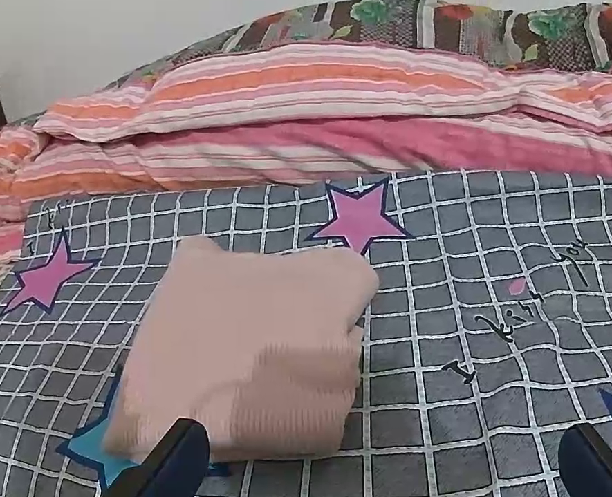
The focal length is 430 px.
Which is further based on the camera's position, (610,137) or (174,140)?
(174,140)

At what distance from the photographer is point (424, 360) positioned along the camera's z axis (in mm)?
341

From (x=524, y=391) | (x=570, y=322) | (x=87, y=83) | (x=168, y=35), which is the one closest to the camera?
(x=524, y=391)

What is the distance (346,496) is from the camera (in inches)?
9.72

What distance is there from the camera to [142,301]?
19.35 inches

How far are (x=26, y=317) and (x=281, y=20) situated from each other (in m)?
0.60

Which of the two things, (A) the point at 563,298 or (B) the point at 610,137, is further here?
(B) the point at 610,137

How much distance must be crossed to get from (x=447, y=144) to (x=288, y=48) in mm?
277

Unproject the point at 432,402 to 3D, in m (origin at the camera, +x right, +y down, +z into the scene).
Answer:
(0.095, 0.117, 0.299)

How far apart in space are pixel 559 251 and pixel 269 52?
0.49 m

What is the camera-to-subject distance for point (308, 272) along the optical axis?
41.3 centimetres

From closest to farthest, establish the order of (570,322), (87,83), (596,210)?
(570,322) < (596,210) < (87,83)

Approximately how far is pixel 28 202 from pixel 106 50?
393mm

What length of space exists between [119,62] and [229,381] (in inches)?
33.23

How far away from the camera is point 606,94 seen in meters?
0.45

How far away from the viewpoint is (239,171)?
593 millimetres

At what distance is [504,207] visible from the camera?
47.4 centimetres

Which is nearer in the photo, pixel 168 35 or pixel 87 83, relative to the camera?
pixel 168 35

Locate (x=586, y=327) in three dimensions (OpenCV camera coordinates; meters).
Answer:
(0.264, 0.070, 0.336)

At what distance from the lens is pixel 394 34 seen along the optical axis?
23.03 inches

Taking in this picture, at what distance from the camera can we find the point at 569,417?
0.26 m

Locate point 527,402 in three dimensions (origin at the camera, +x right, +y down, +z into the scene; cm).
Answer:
(16.4, 11.4, 27.2)

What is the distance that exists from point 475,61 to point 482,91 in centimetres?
9.8
